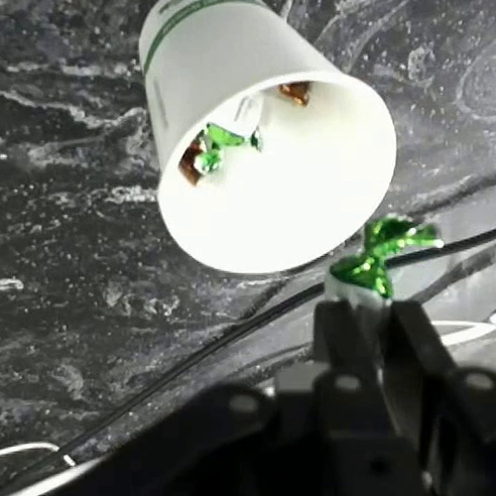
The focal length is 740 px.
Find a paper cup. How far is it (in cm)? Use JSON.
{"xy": [269, 211], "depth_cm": 29.5}
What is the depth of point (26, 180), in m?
0.363
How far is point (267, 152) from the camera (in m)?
0.317
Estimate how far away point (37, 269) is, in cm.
40.3
